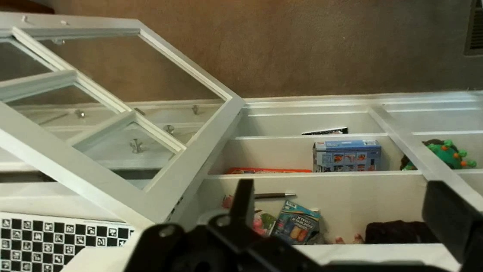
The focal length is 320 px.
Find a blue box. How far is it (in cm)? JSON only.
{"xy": [347, 156], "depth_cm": 93.8}
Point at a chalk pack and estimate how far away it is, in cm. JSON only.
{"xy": [297, 223], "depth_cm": 74.5}
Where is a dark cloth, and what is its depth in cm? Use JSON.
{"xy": [399, 232], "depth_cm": 71.4}
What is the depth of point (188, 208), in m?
0.70
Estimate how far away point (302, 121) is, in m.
1.26
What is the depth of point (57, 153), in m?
0.46
